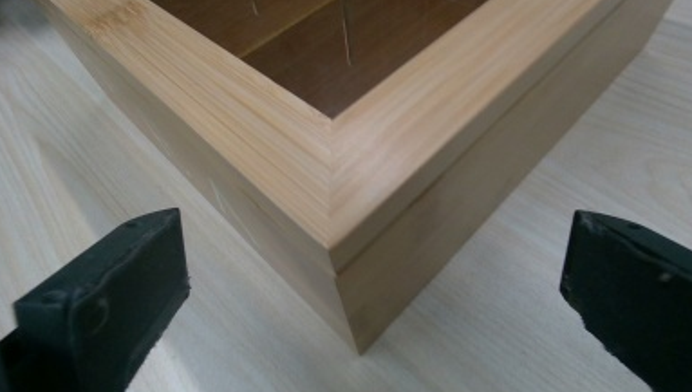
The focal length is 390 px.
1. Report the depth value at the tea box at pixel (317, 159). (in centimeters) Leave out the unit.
8.4
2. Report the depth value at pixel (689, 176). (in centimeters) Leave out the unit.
17.3
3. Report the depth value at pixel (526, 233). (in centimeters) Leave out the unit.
16.5
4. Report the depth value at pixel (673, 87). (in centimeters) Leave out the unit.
20.3
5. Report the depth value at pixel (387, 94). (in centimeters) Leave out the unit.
9.3
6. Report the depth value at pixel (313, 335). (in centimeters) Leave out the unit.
15.1
